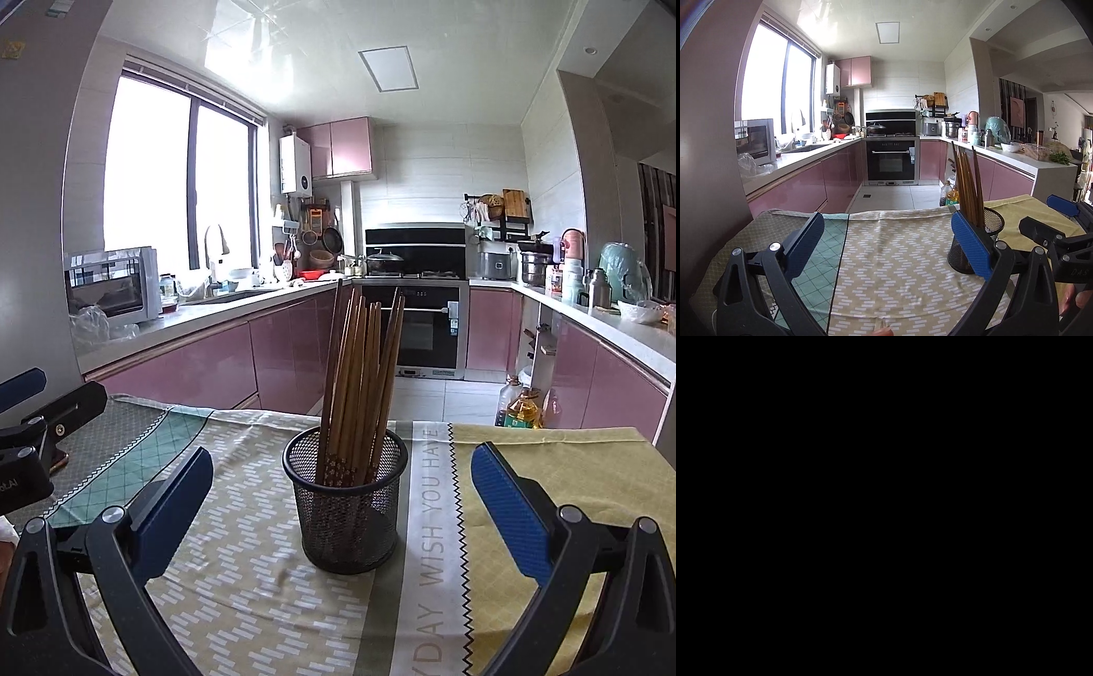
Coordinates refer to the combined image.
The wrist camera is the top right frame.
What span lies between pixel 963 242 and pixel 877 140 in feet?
7.766

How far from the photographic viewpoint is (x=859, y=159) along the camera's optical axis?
2.323 meters

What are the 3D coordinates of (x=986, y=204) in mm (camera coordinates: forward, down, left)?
(417, 116, -308)

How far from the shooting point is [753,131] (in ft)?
1.871

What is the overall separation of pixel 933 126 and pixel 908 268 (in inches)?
98.76

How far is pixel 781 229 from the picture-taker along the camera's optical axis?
1.030ft

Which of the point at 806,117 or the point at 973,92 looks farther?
the point at 806,117

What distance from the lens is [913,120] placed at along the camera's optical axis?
8.878 ft

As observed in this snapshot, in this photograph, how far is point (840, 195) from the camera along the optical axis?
1.504 metres

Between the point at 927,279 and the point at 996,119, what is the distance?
1.780 meters

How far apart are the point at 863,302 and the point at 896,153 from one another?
2317 mm

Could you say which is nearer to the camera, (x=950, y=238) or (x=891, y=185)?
(x=950, y=238)

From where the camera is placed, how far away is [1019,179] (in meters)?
0.656

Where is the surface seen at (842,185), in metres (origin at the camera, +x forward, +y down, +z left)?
(1.602, 0.186, 0.463)

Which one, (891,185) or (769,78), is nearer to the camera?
(769,78)

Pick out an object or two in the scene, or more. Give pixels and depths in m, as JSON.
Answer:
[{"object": "chopsticks", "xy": [967, 188], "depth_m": 0.255}, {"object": "cup", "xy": [960, 257], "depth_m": 0.216}, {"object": "oven", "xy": [892, 162], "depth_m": 2.485}]

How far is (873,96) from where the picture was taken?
2.745 metres

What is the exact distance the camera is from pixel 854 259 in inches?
10.24
